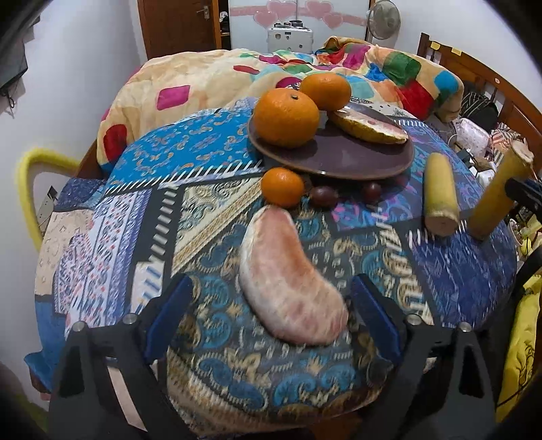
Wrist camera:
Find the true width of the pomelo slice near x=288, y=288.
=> 0.04 meters
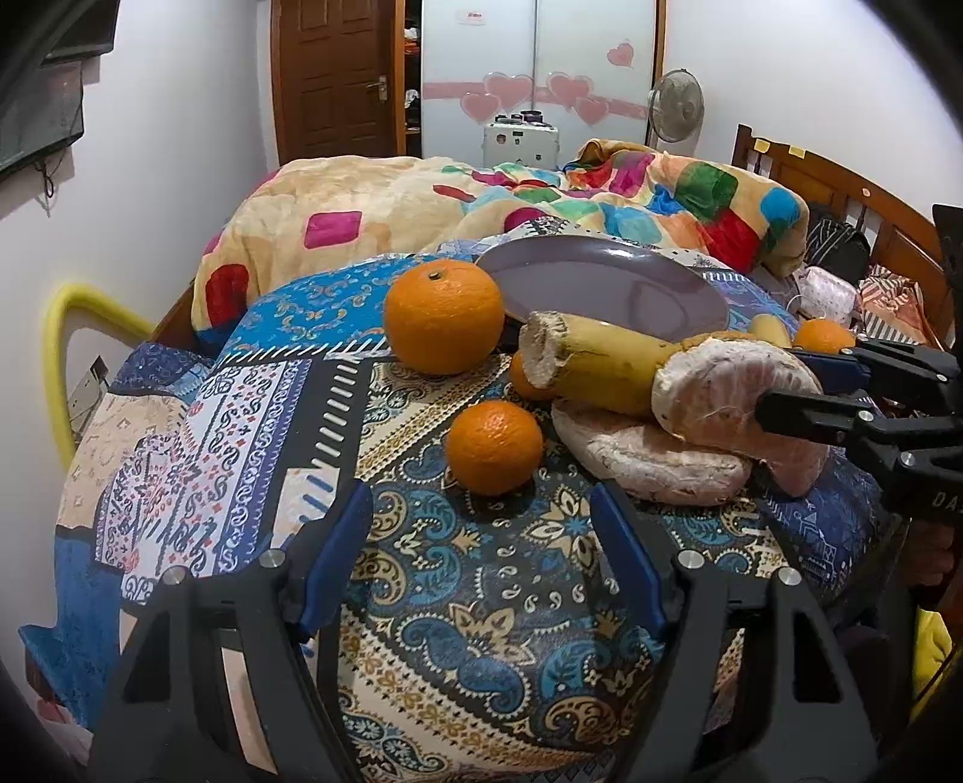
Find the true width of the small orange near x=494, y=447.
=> 0.04 meters
